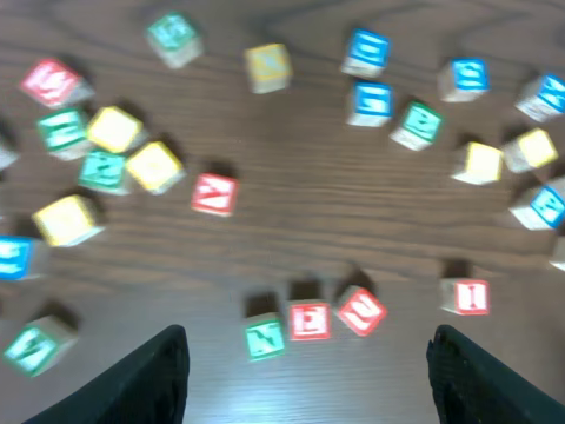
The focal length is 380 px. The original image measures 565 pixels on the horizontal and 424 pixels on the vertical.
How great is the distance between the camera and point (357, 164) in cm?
36.3

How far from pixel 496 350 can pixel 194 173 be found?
0.335 metres

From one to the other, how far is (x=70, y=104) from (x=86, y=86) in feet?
0.074

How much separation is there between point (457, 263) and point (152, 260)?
0.285 meters

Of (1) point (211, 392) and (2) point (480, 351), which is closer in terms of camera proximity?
(2) point (480, 351)

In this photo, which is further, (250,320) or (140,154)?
(250,320)

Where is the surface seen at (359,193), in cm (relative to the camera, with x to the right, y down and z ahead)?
(7.4, -1.7, 36.0)

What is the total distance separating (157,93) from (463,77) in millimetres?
286

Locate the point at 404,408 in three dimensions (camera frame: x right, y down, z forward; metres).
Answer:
(0.113, 0.182, 0.347)

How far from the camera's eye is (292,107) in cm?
36.4

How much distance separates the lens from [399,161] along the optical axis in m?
0.367

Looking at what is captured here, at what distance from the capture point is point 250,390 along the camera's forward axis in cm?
33.7

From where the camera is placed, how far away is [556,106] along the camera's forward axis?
35.9 cm

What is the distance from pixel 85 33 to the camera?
13.92 inches

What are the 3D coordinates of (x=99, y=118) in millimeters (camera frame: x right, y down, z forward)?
(-147, -76, 317)

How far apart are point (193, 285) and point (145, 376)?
0.904 feet

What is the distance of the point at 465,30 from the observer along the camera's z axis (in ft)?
1.279

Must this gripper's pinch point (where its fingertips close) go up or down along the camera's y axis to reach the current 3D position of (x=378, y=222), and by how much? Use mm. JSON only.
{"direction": "up", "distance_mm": 24}

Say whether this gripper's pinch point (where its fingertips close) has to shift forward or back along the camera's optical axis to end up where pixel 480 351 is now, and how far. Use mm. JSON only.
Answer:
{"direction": "back", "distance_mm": 20}

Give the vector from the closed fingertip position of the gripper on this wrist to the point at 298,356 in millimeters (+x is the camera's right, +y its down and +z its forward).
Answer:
(10, 96, 249)

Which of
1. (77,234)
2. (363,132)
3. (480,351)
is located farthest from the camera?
(363,132)

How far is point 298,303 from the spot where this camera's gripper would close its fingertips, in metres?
0.257

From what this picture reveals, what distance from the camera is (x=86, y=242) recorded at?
0.336 metres

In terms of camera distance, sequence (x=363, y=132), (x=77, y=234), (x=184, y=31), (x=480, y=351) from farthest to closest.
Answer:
(x=363, y=132) → (x=184, y=31) → (x=77, y=234) → (x=480, y=351)

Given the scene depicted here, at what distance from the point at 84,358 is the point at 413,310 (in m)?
0.293

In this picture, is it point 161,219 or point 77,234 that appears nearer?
point 77,234

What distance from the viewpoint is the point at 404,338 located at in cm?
35.3
